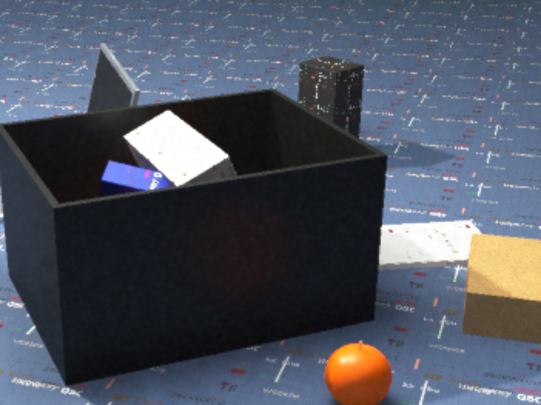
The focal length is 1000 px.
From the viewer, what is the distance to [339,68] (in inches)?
67.11

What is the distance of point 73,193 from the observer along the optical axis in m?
1.344

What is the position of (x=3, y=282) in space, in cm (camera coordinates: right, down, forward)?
(-36.3, 10.9, 133.4)

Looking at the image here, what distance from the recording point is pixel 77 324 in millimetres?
1085

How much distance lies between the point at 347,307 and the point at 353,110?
0.575 metres

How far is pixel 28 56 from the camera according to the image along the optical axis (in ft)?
8.028

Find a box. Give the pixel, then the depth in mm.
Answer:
(507, 288), 1238 mm

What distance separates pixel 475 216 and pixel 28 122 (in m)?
0.708

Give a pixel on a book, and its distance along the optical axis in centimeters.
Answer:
(426,245), 146.0 centimeters

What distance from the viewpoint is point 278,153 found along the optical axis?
4.696 ft

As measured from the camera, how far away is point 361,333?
4.073ft

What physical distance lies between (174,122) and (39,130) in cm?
18.0

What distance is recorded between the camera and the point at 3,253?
1418mm

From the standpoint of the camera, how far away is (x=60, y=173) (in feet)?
4.350

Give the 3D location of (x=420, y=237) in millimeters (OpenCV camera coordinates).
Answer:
(215, 52, 1484)

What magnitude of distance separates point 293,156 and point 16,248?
39.9 centimetres
